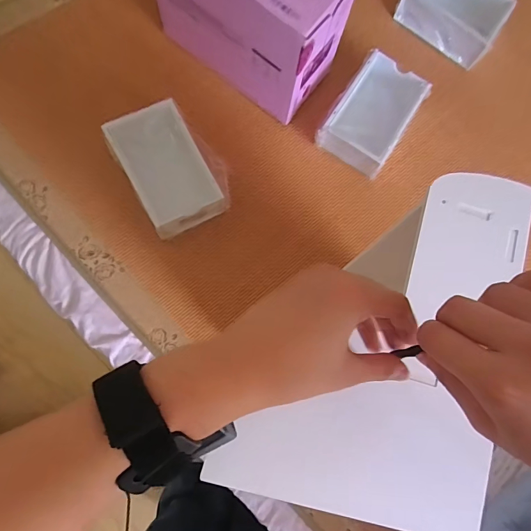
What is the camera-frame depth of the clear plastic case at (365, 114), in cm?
68.3
